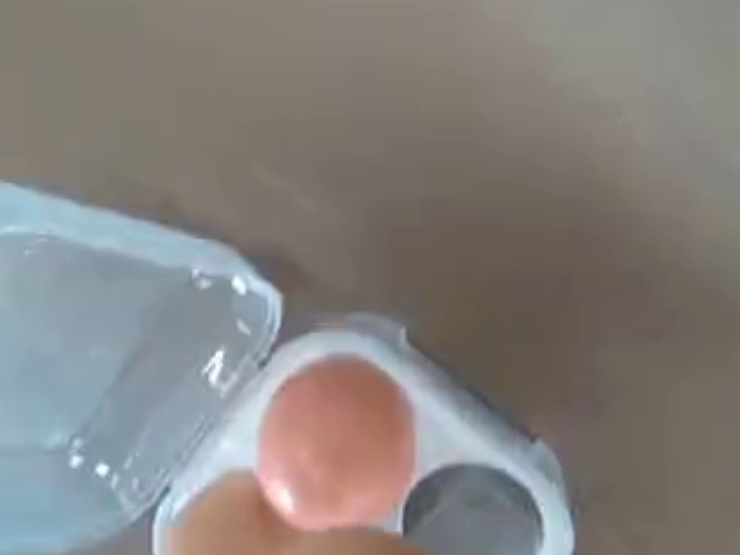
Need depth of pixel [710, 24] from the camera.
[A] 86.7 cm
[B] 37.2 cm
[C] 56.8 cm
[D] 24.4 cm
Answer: D
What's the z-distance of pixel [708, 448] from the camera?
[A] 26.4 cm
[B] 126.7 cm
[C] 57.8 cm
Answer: A
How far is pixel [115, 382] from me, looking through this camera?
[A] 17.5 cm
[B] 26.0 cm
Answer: B
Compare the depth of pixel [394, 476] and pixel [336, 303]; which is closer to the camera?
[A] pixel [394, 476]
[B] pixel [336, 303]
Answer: A
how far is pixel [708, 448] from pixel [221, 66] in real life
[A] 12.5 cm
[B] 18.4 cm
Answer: B
